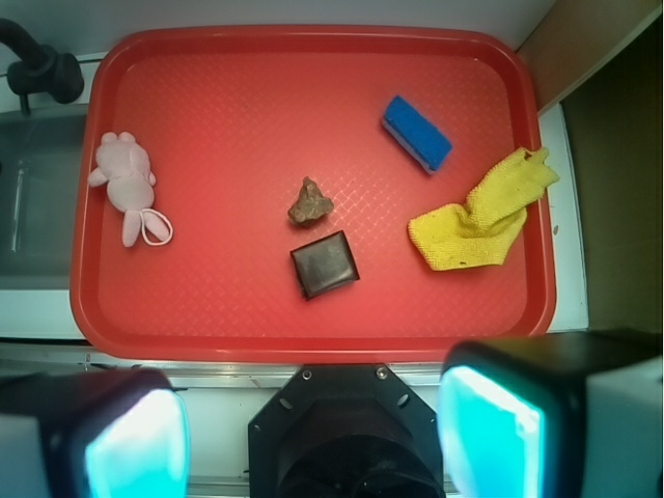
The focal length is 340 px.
Query: Does the gap between the lens and the rock at (310, 201) exceed 20cm?
A. No
B. Yes
Result: B
Query: Is the separation between the pink plush bunny at (126, 183) and the camera under 40cm?
A. No
B. Yes
Result: B
Query: Depth estimate for the spot at pixel (370, 127), please.
A. 30.2cm
B. 51.4cm
C. 10.4cm
D. 17.8cm
Result: A
Query: How far is the crumpled yellow cloth at (479, 212) away from the red tray at (259, 302)?
A. 35.7cm
B. 19.6cm
Result: B
Query: Distance of the red tray at (259, 302) from the lens?
A. 7.7cm
B. 28.5cm
C. 14.8cm
D. 54.9cm
Result: B
Query: i need the depth for the shiny black cube at (325, 265)
A. 27.3cm
B. 55.7cm
C. 39.0cm
Result: A
Query: Tell me the distance from the camera to the spot at pixel (444, 340).
A. 61.2cm
B. 27.9cm
Result: B
